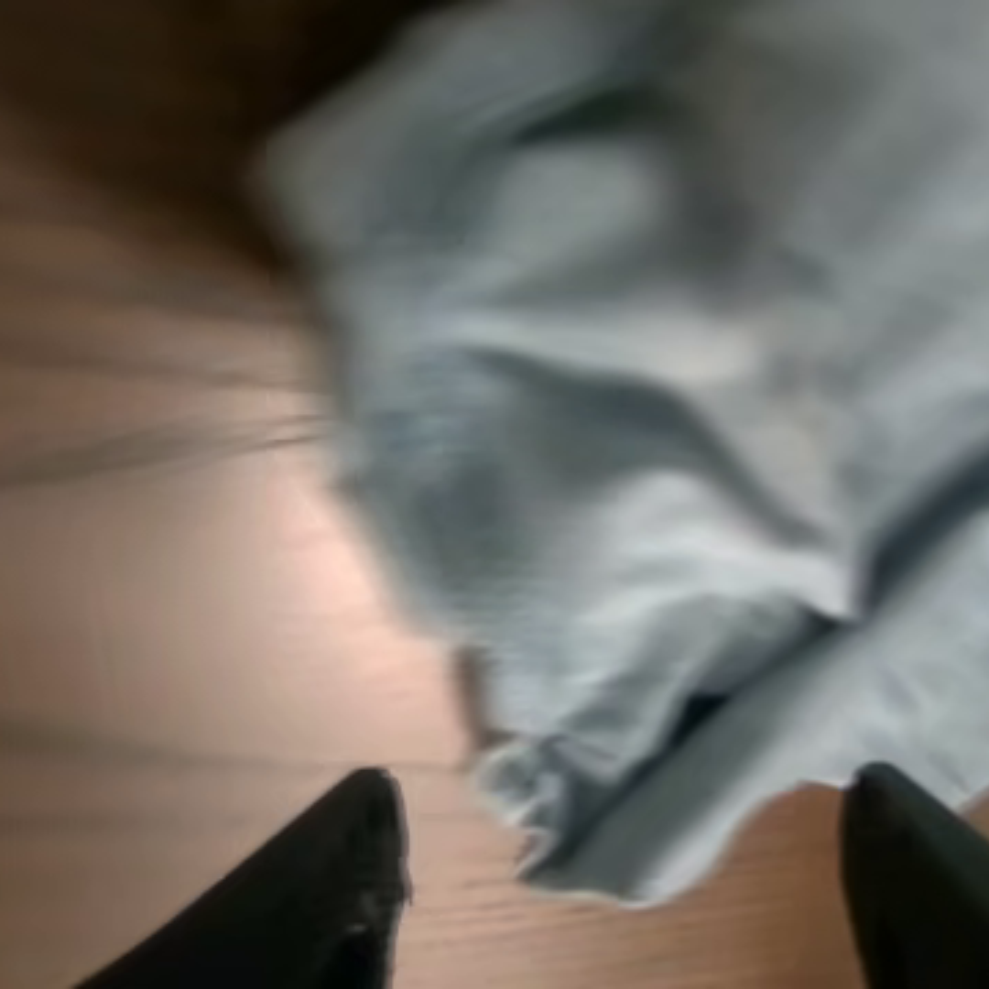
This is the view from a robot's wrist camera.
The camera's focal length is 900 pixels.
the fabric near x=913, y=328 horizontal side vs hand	Right
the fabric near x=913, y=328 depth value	152 mm
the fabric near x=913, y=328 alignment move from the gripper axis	Right 50 mm, then up 31 mm
